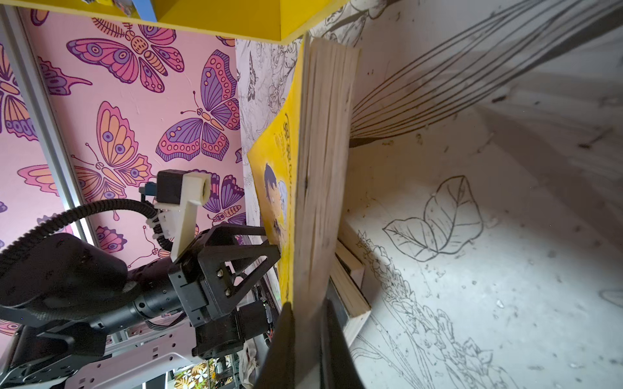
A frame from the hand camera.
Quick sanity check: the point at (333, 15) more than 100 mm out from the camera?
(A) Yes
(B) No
(A)
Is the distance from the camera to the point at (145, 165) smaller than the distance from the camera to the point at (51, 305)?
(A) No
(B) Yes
(A)
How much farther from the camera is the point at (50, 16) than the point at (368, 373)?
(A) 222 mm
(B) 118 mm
(A)
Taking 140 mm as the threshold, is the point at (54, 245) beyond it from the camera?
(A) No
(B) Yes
(B)
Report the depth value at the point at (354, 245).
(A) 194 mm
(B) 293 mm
(A)
